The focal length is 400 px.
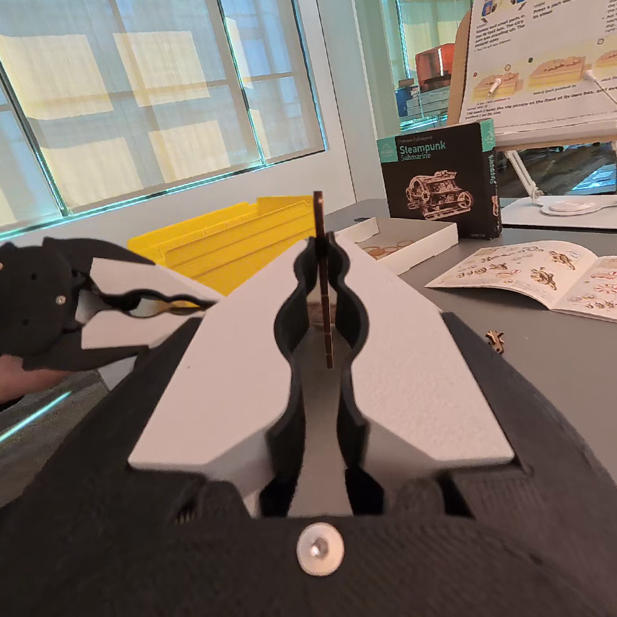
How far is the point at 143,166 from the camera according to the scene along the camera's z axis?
9.217 ft

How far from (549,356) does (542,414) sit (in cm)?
29.2

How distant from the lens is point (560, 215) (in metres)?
0.588

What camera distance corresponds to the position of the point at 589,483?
62 millimetres

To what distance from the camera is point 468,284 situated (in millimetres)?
440

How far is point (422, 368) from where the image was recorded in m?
0.081

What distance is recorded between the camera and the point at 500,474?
0.211 ft

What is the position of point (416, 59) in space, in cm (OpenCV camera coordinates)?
(110.7, -252.3, 369.2)

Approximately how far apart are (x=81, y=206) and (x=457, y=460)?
3.067 metres

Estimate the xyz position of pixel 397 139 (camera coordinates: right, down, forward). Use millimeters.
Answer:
(148, -280, 615)

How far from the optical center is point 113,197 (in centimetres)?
273.8

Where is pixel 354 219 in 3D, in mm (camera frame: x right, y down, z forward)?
(111, -215, 898)

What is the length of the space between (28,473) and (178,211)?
1909 millimetres

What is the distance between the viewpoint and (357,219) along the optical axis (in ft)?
2.924

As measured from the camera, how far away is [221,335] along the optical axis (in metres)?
0.092
